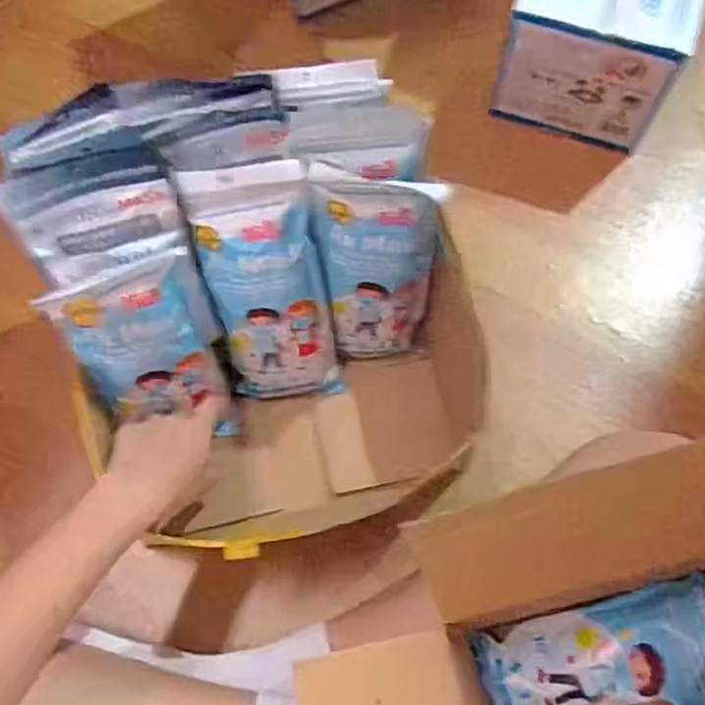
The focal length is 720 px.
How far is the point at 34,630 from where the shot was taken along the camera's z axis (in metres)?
0.378

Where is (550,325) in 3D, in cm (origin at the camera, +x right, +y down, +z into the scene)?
(19.5, -2.7, 70.1)

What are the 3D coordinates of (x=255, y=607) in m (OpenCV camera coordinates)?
(-0.080, 0.211, 0.591)

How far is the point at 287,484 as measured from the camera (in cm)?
63.6

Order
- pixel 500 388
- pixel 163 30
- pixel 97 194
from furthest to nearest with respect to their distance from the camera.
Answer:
pixel 163 30 → pixel 500 388 → pixel 97 194

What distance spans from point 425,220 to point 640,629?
12.36 inches

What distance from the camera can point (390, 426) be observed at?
0.648 meters

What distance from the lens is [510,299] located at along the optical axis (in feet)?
2.340

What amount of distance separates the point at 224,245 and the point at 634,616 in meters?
0.384

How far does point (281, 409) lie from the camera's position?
65.6 centimetres

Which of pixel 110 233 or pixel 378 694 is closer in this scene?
pixel 378 694

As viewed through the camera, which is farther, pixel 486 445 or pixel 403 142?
pixel 486 445

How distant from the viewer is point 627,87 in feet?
2.316

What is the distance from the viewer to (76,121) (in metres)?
0.531

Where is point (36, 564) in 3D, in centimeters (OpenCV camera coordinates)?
(-17.8, 12.0, 40.4)

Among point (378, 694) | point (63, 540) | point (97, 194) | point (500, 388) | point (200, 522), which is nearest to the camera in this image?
point (378, 694)

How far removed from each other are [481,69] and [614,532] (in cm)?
60.3

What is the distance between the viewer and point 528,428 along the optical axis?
25.75 inches

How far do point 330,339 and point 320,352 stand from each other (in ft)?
0.046

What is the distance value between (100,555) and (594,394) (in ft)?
1.474

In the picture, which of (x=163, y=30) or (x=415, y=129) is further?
(x=163, y=30)

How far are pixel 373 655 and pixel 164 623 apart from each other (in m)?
0.312

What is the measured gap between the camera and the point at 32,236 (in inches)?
19.97
